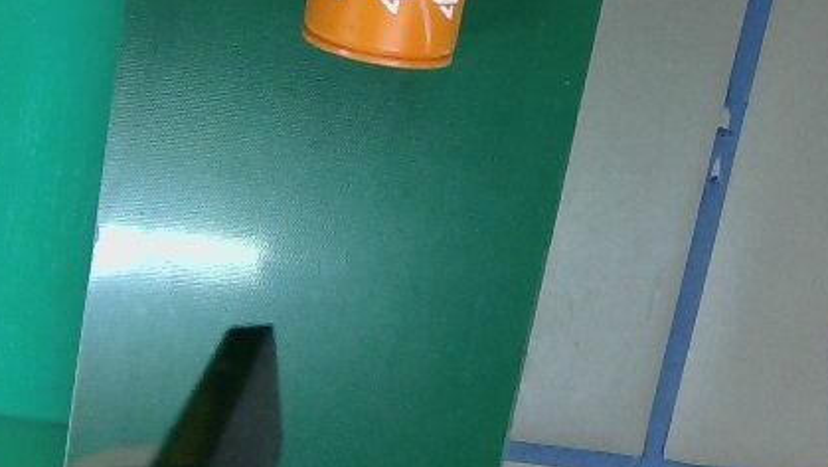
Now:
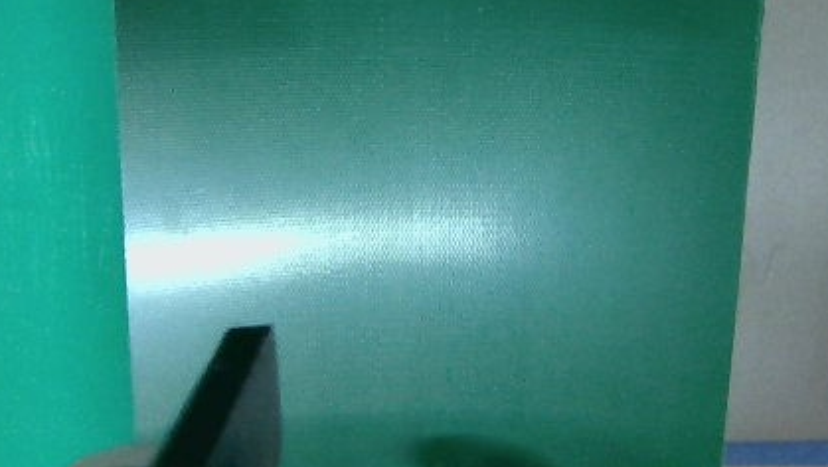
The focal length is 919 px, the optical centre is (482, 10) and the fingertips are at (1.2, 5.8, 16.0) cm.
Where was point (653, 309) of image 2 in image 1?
[469, 326]
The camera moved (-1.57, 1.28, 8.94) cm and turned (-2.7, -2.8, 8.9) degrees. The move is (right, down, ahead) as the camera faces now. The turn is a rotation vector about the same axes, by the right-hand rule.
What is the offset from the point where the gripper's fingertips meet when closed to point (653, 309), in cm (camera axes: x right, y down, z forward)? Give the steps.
Match in image 1: (469, 326)
Lens distortion: small
Without the rotation = (469, 326) rotated by (2.7, 2.8, -8.9) degrees = (559, 274)
Parallax in x = 559 - 653 = -94 px
Pixels from centre = 559 - 482 = 77 px
Depth = (focal length * move right - pixels from centre * move ahead) / parallax = (919 * (-1.57) - 77 * 8.94) / (-94) = (-1442.83 - 688.38) / (-94) = -2131.21 / (-94) = 22.7 cm
Right of the camera = (x - centre x) * depth / focal length = (653 - 482) * 22.7 / 919 = 4.2 cm
Down from the camera = (y - centre y) * depth / focal length = (309 - 10) * 22.7 / 919 = 7.4 cm
From the fingertips = (right, down, depth) - fingertips = (4.2, 7.4, 22.7) - (1.2, 5.8, 16.0) = (3.0, 1.6, 6.7) cm
Between the fingers? no
